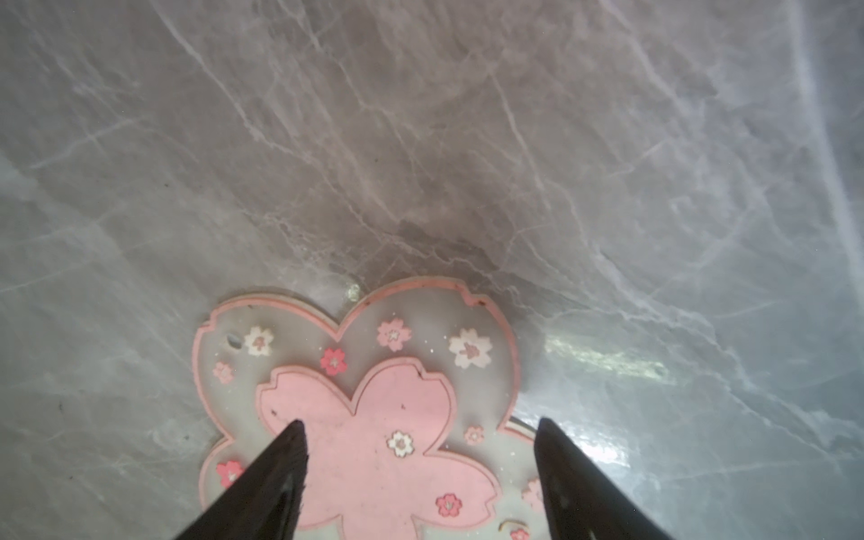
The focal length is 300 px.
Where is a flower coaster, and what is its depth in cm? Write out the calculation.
Pixel: (397, 383)
Opposite edges: (214, 422), (512, 406)
Size in pixels = √((512 − 214)² + (422 − 406)²) = 298 px
Actual size ≈ 11.7 cm
Depth = focal length × actual size / size in pixels = 300 × 11.7 / 298 = 11.8 cm
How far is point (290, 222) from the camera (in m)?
0.099
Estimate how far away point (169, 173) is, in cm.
9.9
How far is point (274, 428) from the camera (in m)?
0.120
